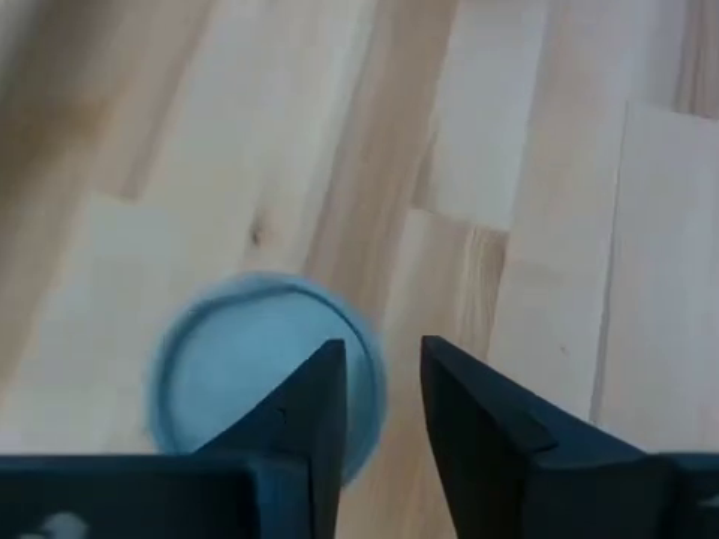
<question>how far to the wooden plank at <653, 394> from the fingertips
(in inches) A rough figure will do. Digits only.</question>
<answer>6</answer>
